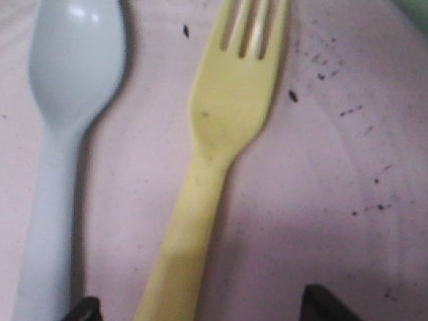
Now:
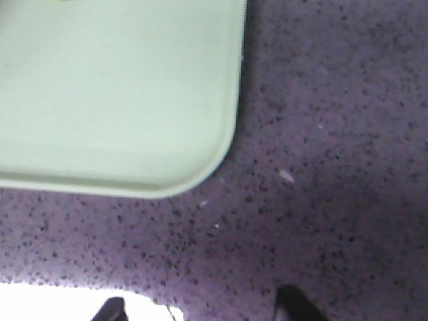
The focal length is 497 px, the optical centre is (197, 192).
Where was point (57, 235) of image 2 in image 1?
out of view
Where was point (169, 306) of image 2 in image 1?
out of view
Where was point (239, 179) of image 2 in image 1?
out of view
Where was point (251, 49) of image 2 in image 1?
out of view
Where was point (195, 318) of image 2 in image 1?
out of view
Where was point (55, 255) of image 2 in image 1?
out of view
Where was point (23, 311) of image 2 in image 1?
out of view
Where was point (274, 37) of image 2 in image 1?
out of view
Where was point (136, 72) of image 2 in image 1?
out of view
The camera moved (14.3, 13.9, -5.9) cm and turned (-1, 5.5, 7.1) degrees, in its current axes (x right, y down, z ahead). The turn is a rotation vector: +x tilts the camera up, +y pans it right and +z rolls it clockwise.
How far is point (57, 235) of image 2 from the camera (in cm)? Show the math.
In image 1: out of view, so can't triangulate
Depth by eye ≈ 21.8 cm
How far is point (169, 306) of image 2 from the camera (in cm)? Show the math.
In image 1: out of view, so can't triangulate
Depth by eye ≈ 21.7 cm
